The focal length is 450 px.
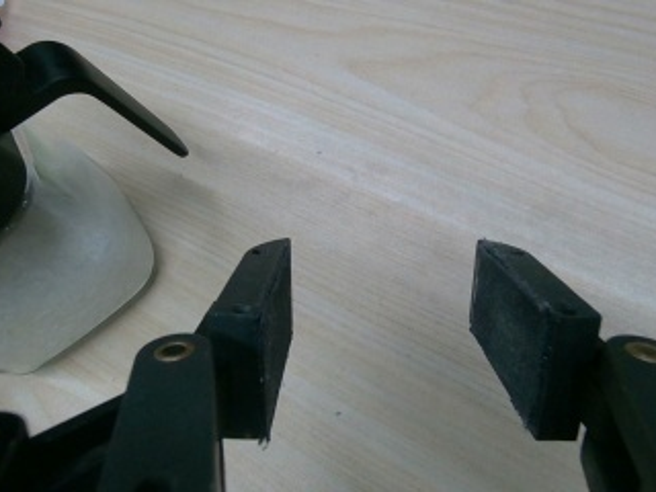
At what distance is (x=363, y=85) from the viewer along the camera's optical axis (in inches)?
7.64

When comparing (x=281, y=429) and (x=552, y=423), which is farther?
(x=281, y=429)

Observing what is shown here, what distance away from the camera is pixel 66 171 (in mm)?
144

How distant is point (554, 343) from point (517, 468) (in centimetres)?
8.4

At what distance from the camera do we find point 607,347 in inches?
2.62

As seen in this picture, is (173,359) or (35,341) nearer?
(173,359)

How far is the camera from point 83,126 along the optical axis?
218 mm

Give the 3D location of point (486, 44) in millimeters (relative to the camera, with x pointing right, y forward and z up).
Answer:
(69, 189, 87)

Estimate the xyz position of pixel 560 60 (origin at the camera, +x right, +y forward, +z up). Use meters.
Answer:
(0.096, 0.179, 0.077)

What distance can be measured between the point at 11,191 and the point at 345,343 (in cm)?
10.6

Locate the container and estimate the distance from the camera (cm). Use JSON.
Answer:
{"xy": [23, 277], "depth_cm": 12.9}

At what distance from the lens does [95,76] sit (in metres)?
0.13

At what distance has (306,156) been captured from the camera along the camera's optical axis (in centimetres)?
18.6

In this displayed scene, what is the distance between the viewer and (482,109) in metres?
0.18

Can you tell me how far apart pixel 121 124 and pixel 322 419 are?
0.535ft

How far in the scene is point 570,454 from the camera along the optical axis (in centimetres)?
13.0

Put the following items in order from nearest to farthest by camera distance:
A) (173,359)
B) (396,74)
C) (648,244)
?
(173,359), (648,244), (396,74)

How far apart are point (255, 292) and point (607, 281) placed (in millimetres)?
126
